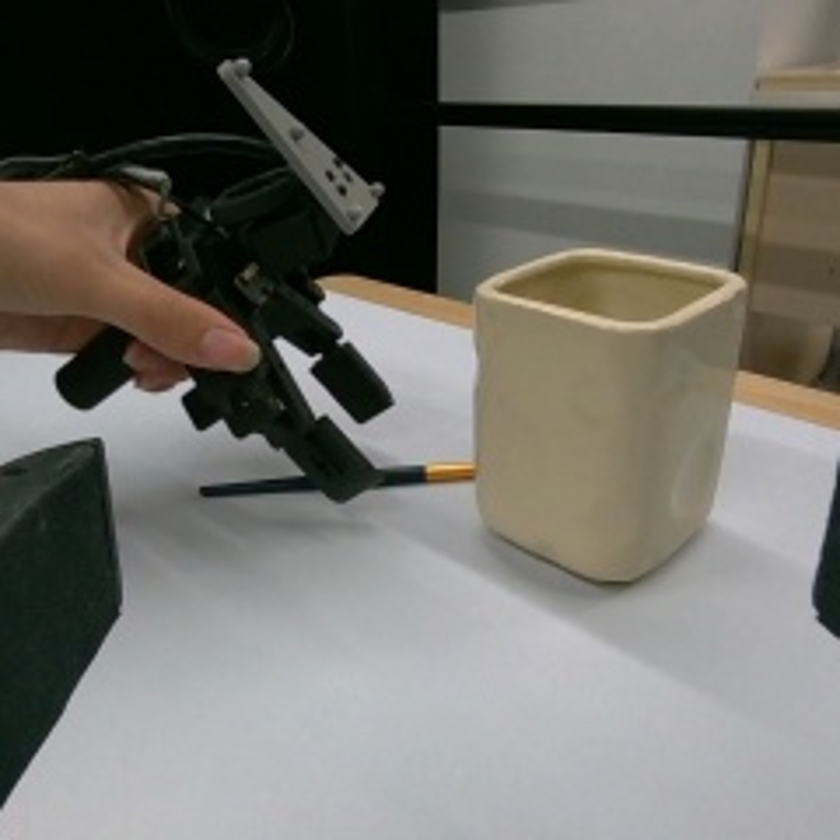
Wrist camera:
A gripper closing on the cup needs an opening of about 10 cm.
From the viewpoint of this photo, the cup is 25 cm away.
